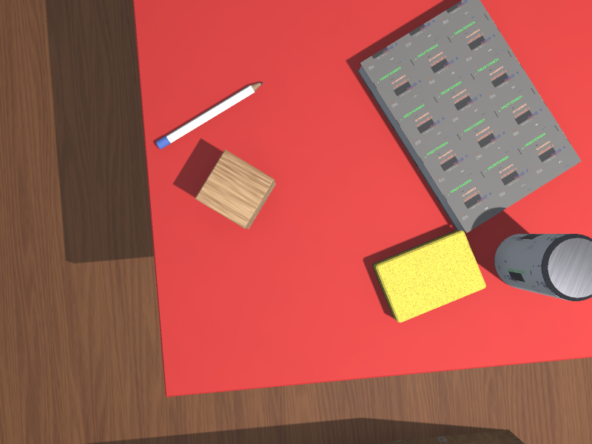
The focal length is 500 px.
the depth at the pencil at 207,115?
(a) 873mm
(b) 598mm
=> b
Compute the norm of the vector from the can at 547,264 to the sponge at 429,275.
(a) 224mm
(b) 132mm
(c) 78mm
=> b
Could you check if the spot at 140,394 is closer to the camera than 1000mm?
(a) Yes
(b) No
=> b
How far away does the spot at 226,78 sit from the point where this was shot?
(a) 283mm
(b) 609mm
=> b
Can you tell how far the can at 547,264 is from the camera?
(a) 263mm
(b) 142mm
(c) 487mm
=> c
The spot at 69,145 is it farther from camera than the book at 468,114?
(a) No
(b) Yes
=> b
